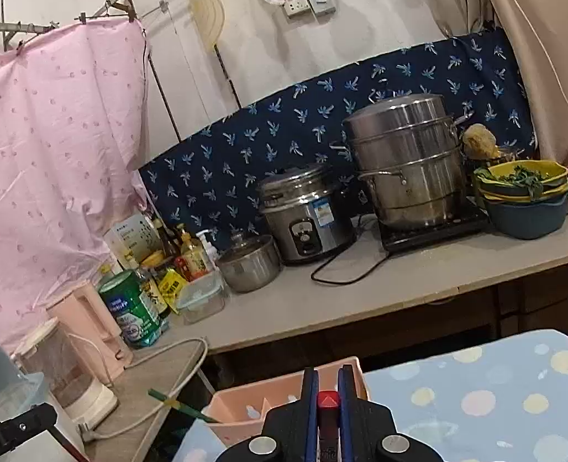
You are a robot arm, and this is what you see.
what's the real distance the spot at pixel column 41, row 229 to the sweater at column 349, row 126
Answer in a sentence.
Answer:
I can't tell, because I don't see any sweater.
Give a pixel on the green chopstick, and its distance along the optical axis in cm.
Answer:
column 178, row 404, 33 centimetres
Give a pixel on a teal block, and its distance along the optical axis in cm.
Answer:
This photo doesn't show any teal block.
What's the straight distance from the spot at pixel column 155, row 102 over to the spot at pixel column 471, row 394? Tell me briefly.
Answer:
Straight line: 145 centimetres.
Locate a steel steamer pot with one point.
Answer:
column 405, row 166
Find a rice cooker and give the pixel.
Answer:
column 305, row 216
